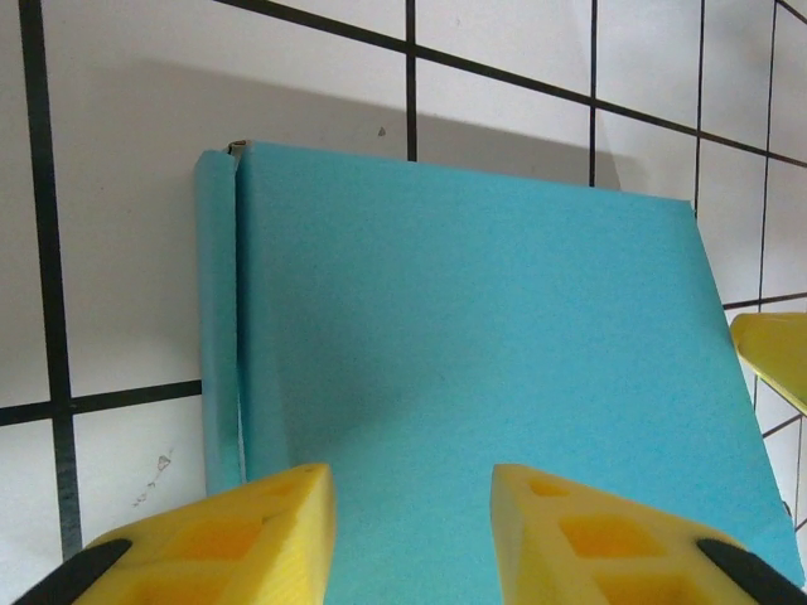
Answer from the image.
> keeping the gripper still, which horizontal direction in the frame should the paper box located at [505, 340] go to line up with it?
left
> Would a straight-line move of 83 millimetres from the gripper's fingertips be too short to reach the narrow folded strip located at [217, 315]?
nope
